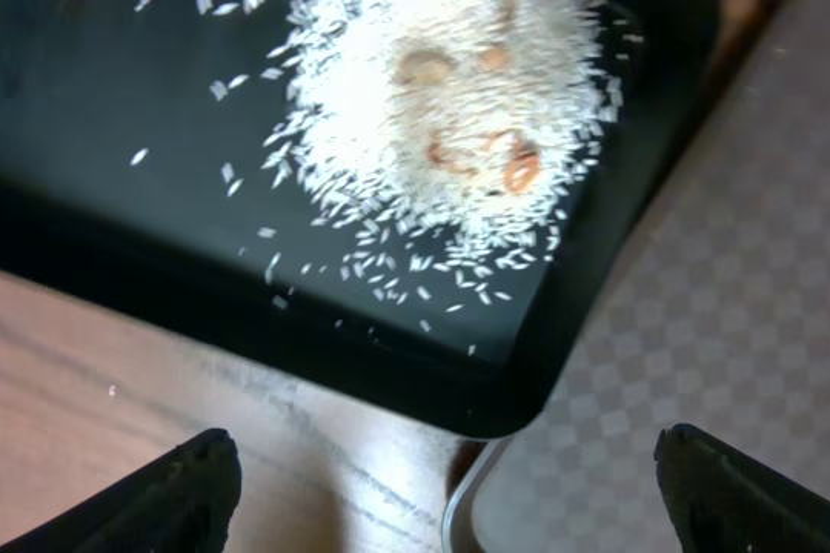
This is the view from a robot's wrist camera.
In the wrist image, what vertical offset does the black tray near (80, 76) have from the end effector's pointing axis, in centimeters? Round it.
6 cm up
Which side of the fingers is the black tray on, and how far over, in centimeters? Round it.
14 cm left
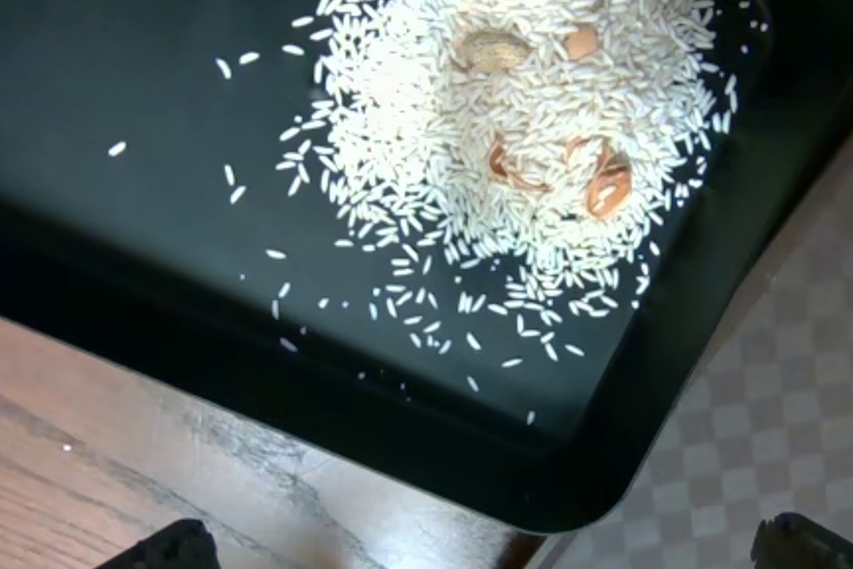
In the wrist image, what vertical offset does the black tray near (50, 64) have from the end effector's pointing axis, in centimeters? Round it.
6 cm up
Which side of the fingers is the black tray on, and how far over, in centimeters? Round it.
13 cm left
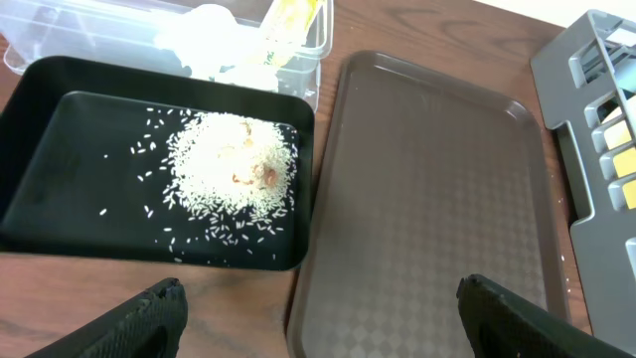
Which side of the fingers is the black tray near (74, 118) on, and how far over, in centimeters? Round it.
25 cm left
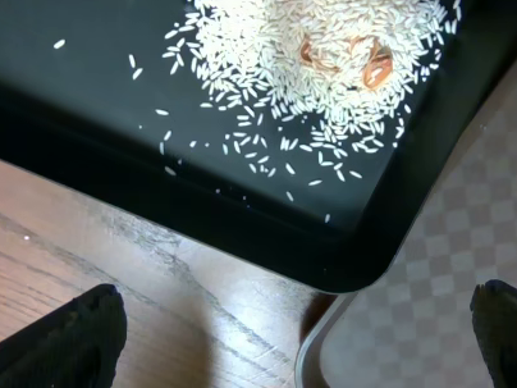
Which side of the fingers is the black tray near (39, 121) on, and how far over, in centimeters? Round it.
13 cm left
